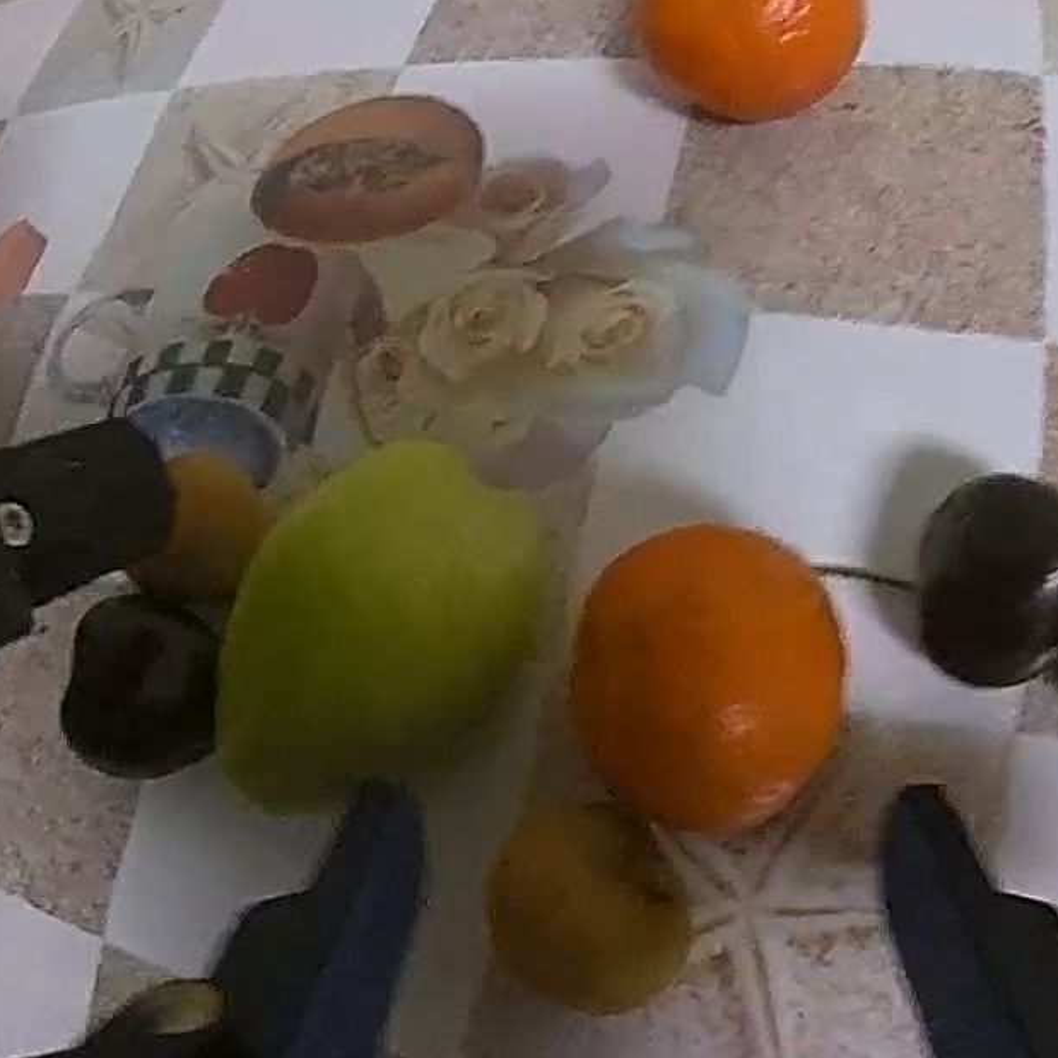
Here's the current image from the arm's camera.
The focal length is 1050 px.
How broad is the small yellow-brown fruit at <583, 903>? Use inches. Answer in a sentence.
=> The small yellow-brown fruit at <583, 903> has a width of 1 inch.
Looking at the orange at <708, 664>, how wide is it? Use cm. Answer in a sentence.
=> Edge to edge, the orange at <708, 664> spans 3 centimeters.
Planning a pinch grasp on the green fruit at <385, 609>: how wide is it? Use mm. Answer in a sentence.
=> The estimated width of the green fruit at <385, 609> is 36 millimeters.
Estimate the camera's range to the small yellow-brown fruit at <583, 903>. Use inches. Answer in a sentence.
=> The small yellow-brown fruit at <583, 903> sits 5 inches from the camera.
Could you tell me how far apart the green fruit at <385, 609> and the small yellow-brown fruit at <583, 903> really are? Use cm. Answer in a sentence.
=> Measured in 3D, the distance from the green fruit at <385, 609> to the small yellow-brown fruit at <583, 903> is 4 centimeters.
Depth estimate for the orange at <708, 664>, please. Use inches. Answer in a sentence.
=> In this image, the depth of the orange at <708, 664> is roughly 5 inches.
